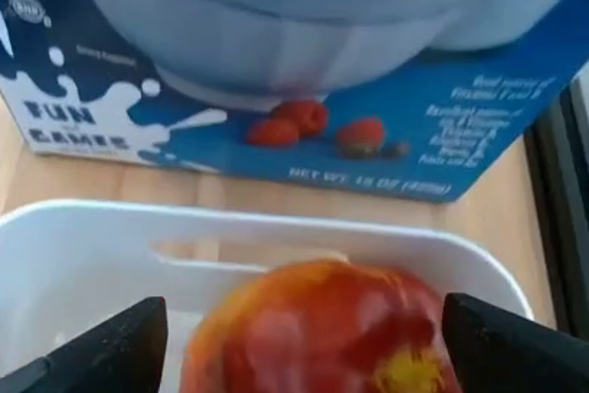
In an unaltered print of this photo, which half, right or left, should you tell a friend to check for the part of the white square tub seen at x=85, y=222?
left

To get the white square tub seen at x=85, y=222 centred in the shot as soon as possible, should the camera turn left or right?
left

